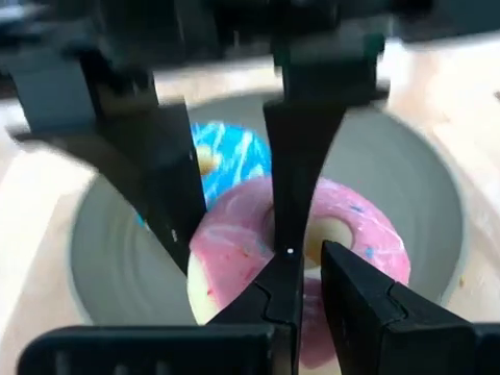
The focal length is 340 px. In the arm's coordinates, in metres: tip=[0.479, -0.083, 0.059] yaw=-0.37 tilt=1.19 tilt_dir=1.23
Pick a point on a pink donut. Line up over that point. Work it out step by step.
Pink donut: at (357, 229)
Spot straight below the gripper: (308, 336)
Error right in the image ≈ 0.019 m
Error up in the image ≈ 0.014 m
Image right, in the arm's axes = (cos(yaw), sin(yaw)) = (cos(-0.37), sin(-0.37)) = (0.932, -0.362)
Image up, in the arm's axes = (-sin(yaw), cos(yaw)) = (0.362, 0.932)
Move = error right × image right + error up × image up = 0.019 × (0.932, -0.362) + 0.014 × (0.362, 0.932) = (0.023, 0.006) m
Goal = tip + move = (0.479, -0.083) + (0.023, 0.006) = (0.502, -0.077) m
Length of the move = √(0.023² + 0.006²) = 0.024 m
Lined up before the move (within 0.02 m)? 0.024 ≥ 0.02, so no
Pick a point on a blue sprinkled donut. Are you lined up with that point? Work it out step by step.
Blue sprinkled donut: at (227, 156)
Spot straight below the gripper: (308, 336)
Error right in the image ≈ -0.040 m
Error up in the image ≈ 0.090 m
Image right, in the arm's axes = (cos(yaw), sin(yaw)) = (cos(-0.37), sin(-0.37)) = (0.932, -0.362)
Image up, in the arm's axes = (-sin(yaw), cos(yaw)) = (0.362, 0.932)
Move = error right × image right + error up × image up = -0.040 × (0.932, -0.362) + 0.090 × (0.362, 0.932) = (-0.005, 0.098) m
Goal = tip + move = (0.479, -0.083) + (-0.005, 0.098) = (0.474, 0.015) m
Length of the move = √((-0.005)² + 0.098²) = 0.098 m
Lined up (within 0.02 m)? 0.098 ≥ 0.02, so no
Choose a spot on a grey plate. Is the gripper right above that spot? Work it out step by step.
Grey plate: at (420, 177)
Spot straight below the gripper: (308, 336)
Error right in the image ≈ 0.070 m
Error up in the image ≈ 0.081 m
Image right, in the arm's axes = (cos(yaw), sin(yaw)) = (cos(-0.37), sin(-0.37)) = (0.932, -0.362)
Image up, in the arm's axes = (-sin(yaw), cos(yaw)) = (0.362, 0.932)
Move = error right × image right + error up × image up = 0.070 × (0.932, -0.362) + 0.081 × (0.362, 0.932) = (0.095, 0.050) m
Goal = tip + move = (0.479, -0.083) + (0.095, 0.050) = (0.574, -0.033) m
Length of the move = √(0.095² + 0.050²) = 0.107 m
Lined up (within 0.02 m)? 0.107 ≥ 0.02, so no
